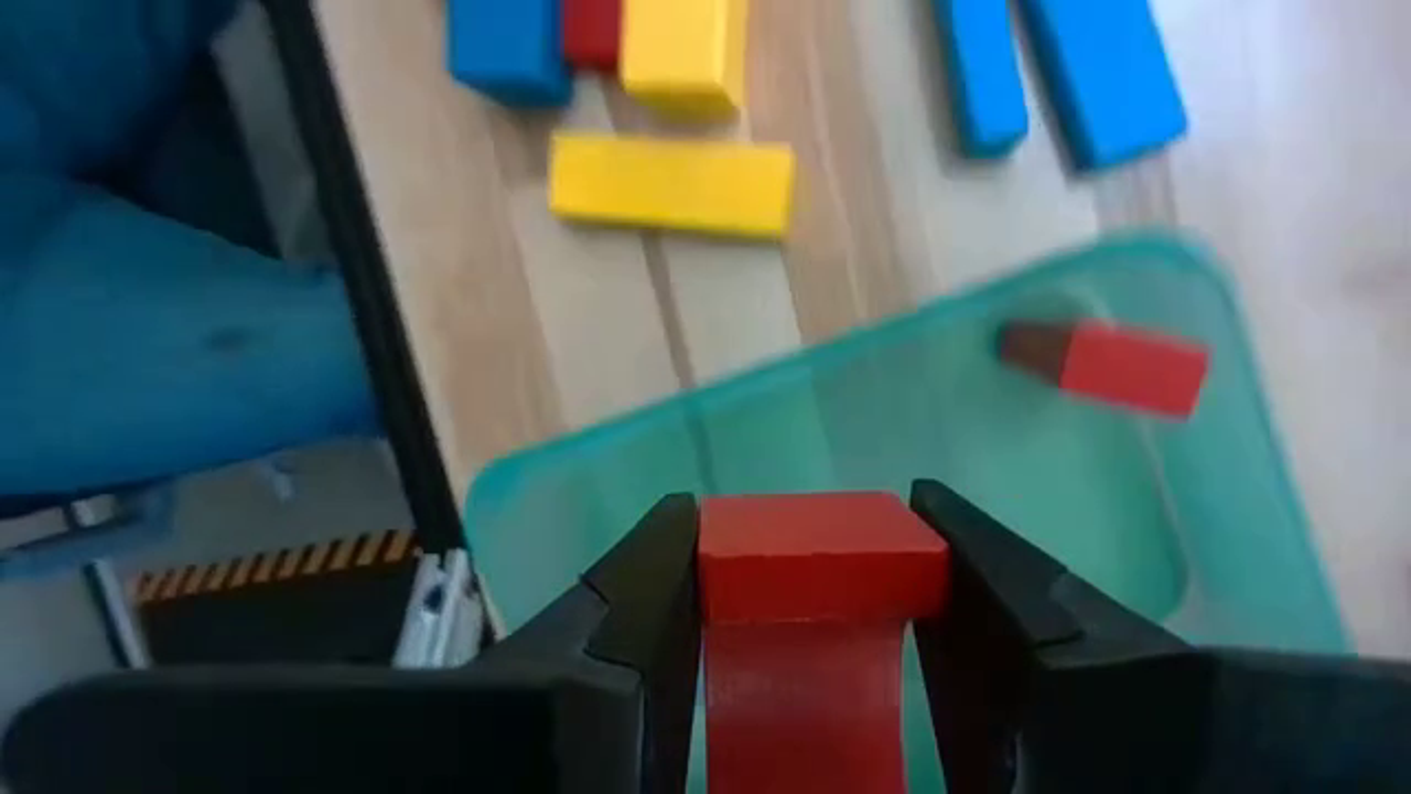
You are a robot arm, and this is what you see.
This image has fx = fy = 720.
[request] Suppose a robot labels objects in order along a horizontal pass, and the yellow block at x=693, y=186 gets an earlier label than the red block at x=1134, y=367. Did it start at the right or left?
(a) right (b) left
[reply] b
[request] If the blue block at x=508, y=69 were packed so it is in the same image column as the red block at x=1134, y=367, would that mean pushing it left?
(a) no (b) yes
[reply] a
